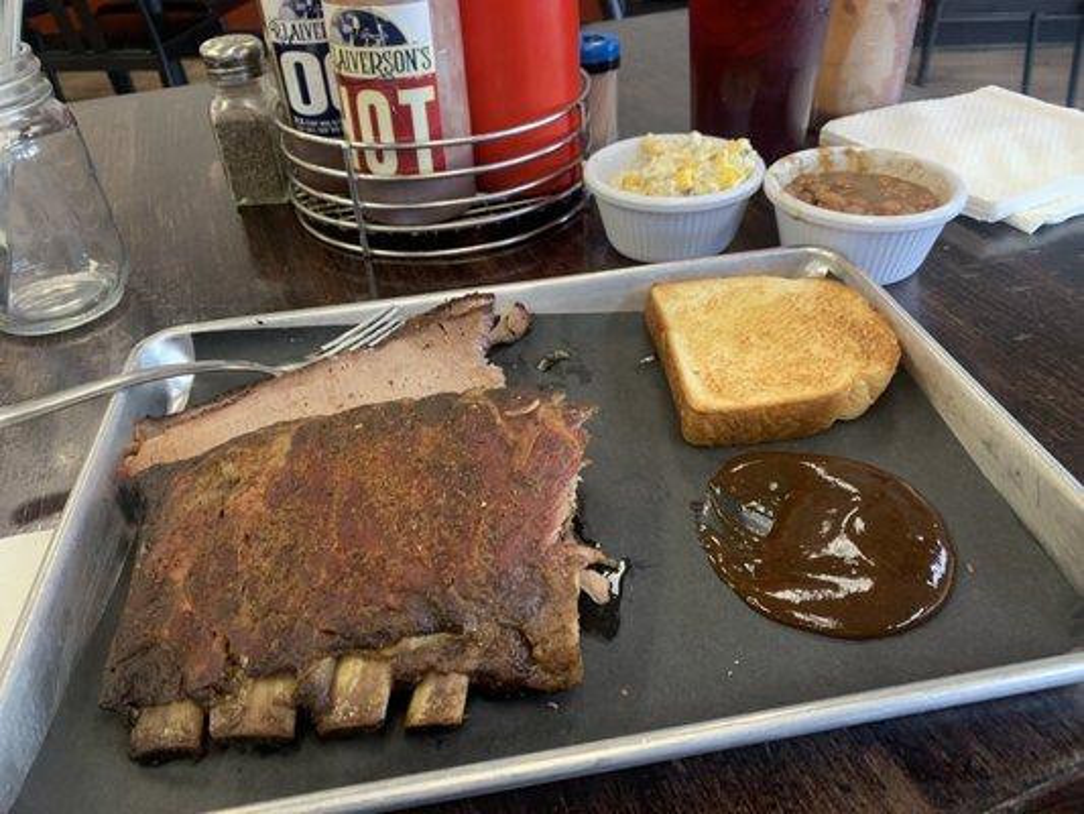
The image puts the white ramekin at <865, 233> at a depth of 61.2 centimeters.
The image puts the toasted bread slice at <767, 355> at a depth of 57.7 centimeters.
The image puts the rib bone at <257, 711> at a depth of 44.4 centimeters.
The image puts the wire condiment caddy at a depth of 69.7 centimeters.
